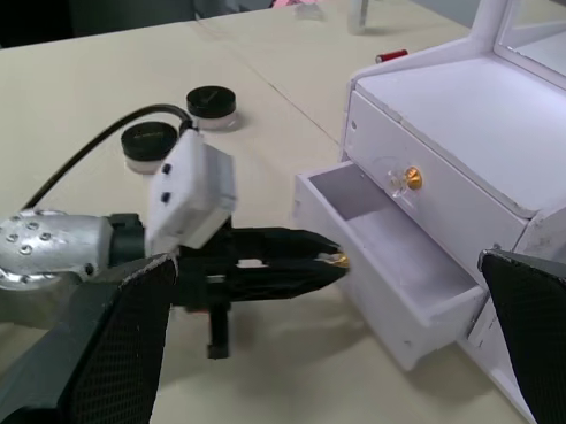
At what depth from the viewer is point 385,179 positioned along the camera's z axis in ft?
0.983

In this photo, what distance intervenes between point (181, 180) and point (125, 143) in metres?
0.236

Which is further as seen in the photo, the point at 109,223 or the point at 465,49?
the point at 465,49

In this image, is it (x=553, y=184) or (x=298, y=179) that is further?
(x=298, y=179)

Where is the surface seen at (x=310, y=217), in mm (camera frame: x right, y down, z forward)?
(20, 4, 328)

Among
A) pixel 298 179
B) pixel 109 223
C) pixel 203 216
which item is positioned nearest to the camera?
pixel 203 216

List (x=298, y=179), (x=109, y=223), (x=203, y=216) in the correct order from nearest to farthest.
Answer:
(x=203, y=216)
(x=109, y=223)
(x=298, y=179)

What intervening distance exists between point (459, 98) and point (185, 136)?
178 millimetres

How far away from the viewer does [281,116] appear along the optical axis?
51.2cm

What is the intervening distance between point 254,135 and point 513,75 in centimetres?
25.2

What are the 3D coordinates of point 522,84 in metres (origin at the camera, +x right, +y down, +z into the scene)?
(0.165, -0.088, 0.311)

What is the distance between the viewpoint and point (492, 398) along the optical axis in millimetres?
262

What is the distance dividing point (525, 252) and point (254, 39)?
0.560 metres

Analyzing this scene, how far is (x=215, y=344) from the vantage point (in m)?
0.248

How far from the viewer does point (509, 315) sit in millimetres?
91

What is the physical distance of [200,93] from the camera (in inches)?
19.53

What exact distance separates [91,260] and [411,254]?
0.209 meters

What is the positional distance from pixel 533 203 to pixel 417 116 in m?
0.091

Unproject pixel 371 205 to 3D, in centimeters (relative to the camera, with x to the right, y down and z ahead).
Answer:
(6.9, -0.6, 35.5)

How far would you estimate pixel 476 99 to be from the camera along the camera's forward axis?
292mm

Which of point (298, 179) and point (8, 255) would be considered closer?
point (8, 255)

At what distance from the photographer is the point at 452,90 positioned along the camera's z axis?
300 mm

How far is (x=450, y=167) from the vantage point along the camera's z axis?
245 mm
